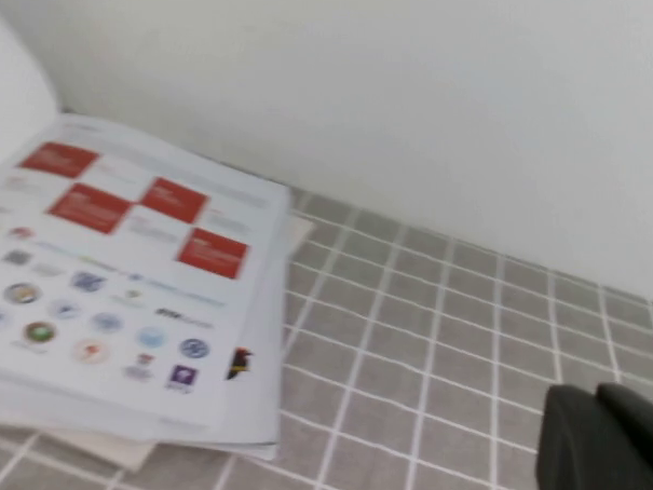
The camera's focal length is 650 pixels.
- Estimate how far from the lens the point at <589, 107> is. Use a full sentence.
- Looking through the camera, the point at <589, 107> is about 16.7 inches away.
- Is the point at <3, 479> farther from the camera than the point at <315, 187>, or is it the other way around? Use a full sentence.
- Comparing how far the point at <3, 479> and the point at <315, 187> are from the camera, the farther is the point at <315, 187>.
- What depth does the camera see the point at <385, 7> at? Tell me briefly.
- The point at <385, 7> sits 16.6 inches from the camera.
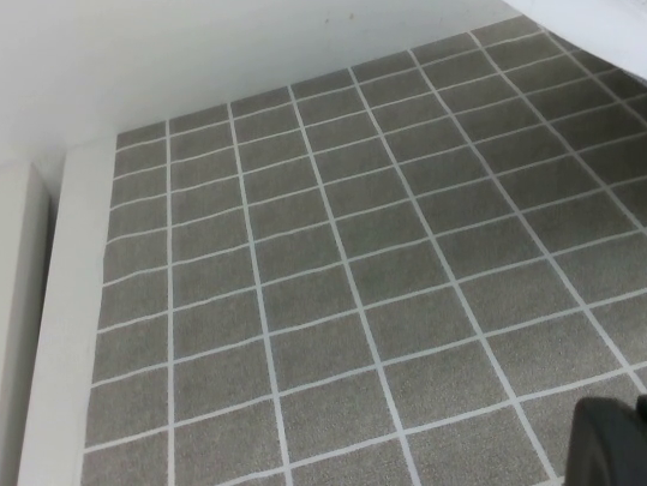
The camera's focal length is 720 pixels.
- Estimate how far from the lens the point at <405, 161> is. Use a full sentence.
- Looking through the camera, the point at <405, 161> is about 19.2 inches away.
- Is the point at <365, 310> farther from the camera than the point at <18, 252>, or is it the other way around? Use a full sentence.
- Comparing how far the point at <365, 310> and the point at <18, 252> are from the camera, the farther is the point at <18, 252>.
- What depth does the camera see the point at <6, 217> at? Tell me briefly.
- The point at <6, 217> sits 21.9 inches from the camera.
